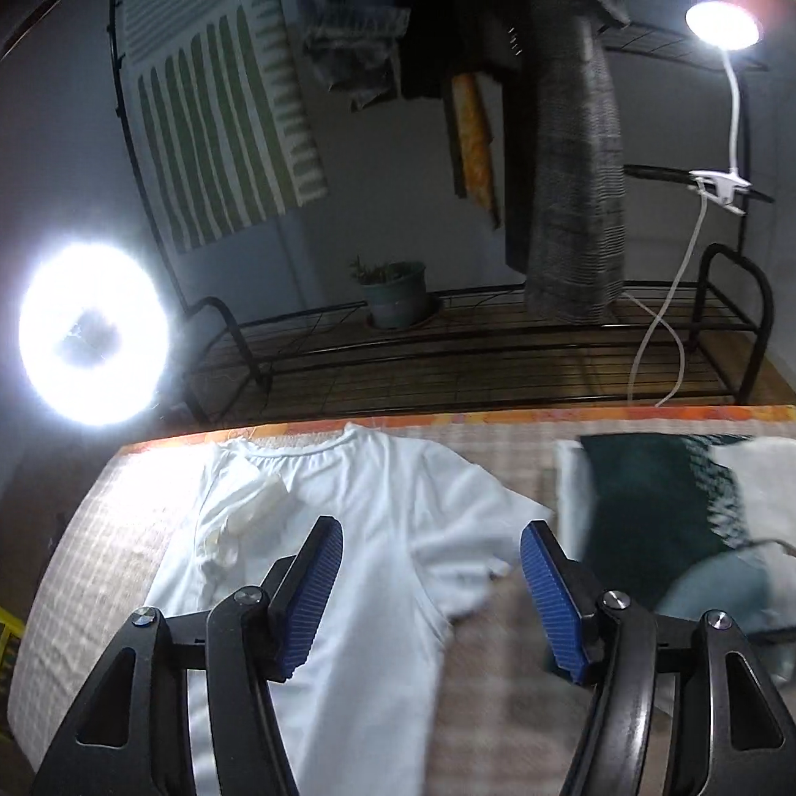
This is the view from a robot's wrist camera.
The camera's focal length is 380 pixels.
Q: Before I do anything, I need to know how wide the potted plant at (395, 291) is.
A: The potted plant at (395, 291) has a width of 0.134 m.
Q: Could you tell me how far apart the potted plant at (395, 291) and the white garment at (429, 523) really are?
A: The distance of the potted plant at (395, 291) from the white garment at (429, 523) is about 0.570 m.
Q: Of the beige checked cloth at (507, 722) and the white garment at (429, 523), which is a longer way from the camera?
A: As for the beige checked cloth at (507, 722) and the white garment at (429, 523), the farther away is the white garment.
